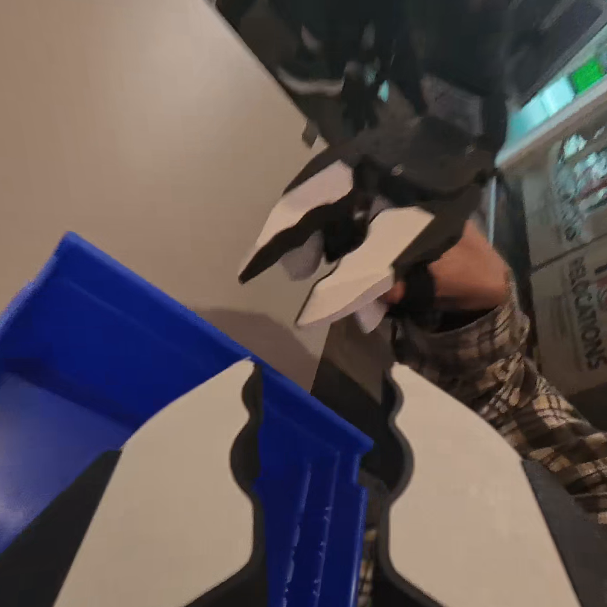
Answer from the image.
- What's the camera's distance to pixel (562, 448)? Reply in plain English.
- From the viewpoint of this photo, pixel (562, 448) is 39.7 cm away.
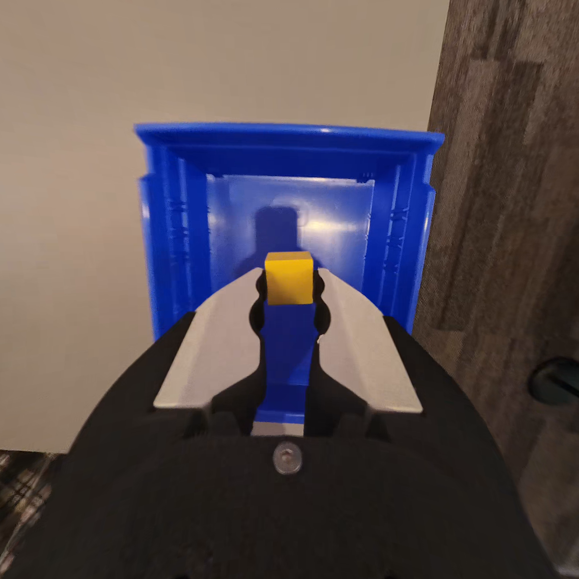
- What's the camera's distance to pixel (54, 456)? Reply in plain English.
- From the viewpoint of this photo, pixel (54, 456) is 43.0 cm away.
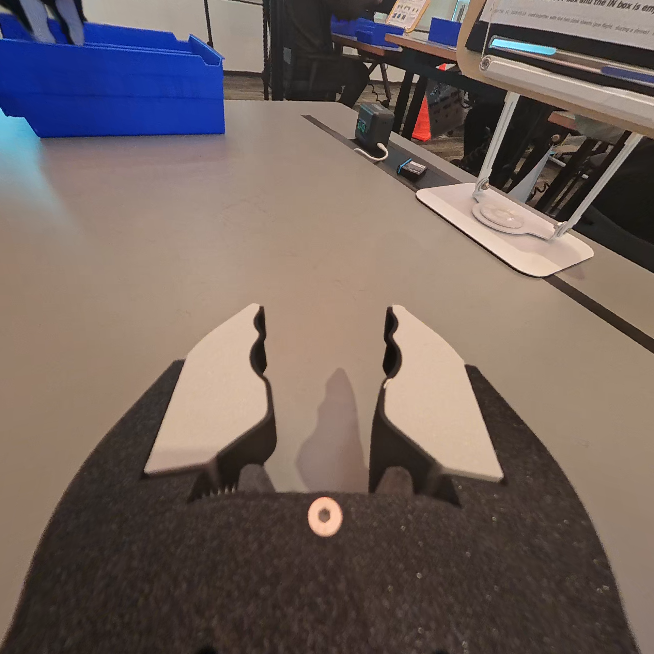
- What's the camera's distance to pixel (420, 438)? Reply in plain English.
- From the viewpoint of this photo, pixel (420, 438) is 6.7 cm away.
